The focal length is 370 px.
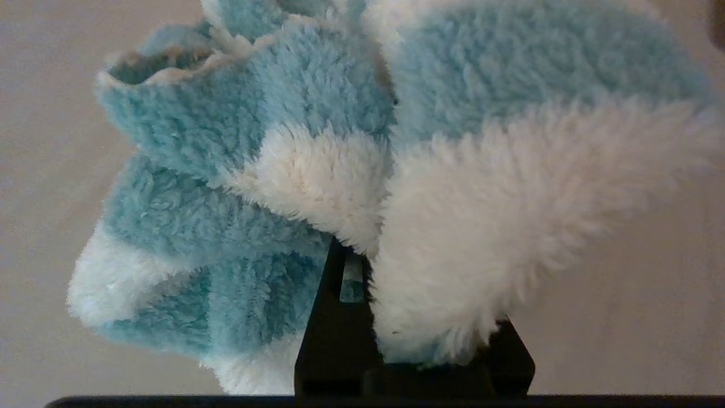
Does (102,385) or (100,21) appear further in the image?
(100,21)

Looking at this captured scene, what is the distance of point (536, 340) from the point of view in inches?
6.58

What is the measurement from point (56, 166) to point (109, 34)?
0.08m

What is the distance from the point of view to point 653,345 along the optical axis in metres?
0.17

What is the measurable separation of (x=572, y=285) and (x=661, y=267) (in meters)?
0.05

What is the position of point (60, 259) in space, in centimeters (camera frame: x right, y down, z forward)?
(-13.8, 2.4, 16.3)

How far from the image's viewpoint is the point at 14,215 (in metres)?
0.17

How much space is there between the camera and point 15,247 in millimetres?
163

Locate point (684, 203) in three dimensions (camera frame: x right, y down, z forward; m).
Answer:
(0.174, -0.001, 0.196)

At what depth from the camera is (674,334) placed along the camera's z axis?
0.17 m

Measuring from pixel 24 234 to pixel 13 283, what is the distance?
22 mm

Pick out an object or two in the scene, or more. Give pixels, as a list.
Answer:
- cloth [396,170]

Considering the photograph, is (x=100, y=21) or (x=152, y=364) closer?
(x=152, y=364)

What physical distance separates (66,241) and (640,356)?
0.888 ft

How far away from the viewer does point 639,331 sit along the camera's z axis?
6.74 inches

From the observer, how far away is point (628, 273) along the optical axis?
0.18 metres

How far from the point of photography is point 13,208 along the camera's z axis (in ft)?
0.56
